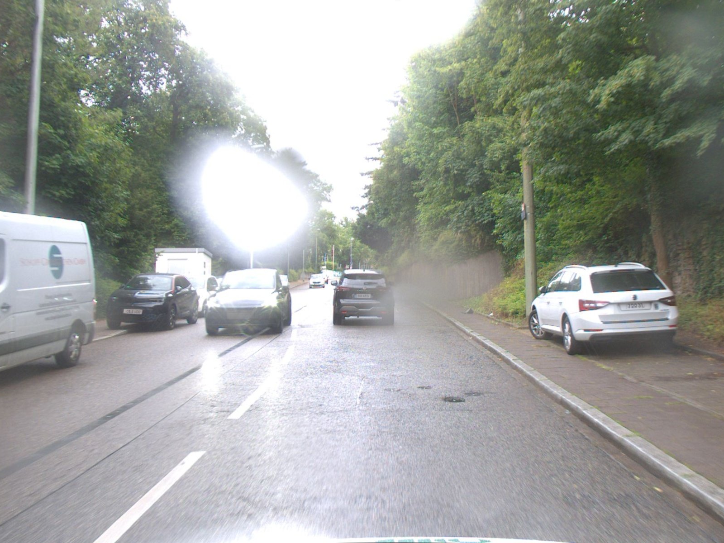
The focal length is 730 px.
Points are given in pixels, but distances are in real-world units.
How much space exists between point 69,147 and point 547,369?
16.0 metres

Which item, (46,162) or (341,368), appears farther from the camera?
(46,162)

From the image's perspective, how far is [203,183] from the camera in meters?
55.4

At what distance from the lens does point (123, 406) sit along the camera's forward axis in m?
8.91

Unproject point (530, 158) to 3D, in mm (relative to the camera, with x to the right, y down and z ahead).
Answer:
(3860, -2468, 16578)

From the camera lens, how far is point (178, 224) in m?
53.7

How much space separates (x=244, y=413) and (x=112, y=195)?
17.7 meters

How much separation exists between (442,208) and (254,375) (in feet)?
105

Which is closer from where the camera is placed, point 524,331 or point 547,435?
point 547,435

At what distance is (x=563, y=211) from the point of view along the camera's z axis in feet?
80.2

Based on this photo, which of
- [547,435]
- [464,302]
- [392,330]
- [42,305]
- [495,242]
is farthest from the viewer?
[495,242]

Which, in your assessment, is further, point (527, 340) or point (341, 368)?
point (527, 340)

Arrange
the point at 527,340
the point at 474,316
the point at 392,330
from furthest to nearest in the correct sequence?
the point at 474,316 > the point at 392,330 > the point at 527,340

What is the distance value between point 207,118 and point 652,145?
46.3 m

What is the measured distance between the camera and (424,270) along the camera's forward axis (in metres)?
55.7

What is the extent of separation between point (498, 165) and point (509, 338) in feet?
56.7

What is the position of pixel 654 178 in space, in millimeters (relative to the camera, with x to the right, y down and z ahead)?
(6332, -1911, 15579)

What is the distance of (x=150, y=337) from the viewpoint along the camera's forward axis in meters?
18.9

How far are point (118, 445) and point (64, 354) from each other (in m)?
6.38

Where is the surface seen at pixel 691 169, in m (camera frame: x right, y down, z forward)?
(7.11, -2.09, 15.45)

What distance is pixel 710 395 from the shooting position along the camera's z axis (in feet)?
26.6

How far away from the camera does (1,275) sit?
10250 mm

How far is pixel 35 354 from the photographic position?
440 inches
